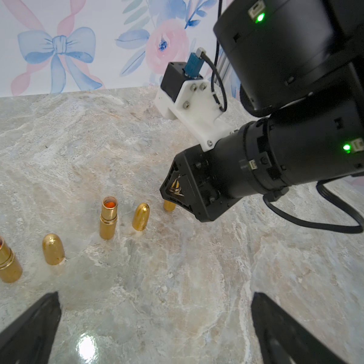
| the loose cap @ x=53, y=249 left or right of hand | Left |
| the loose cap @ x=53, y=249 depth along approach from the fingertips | 9.3 centimetres |
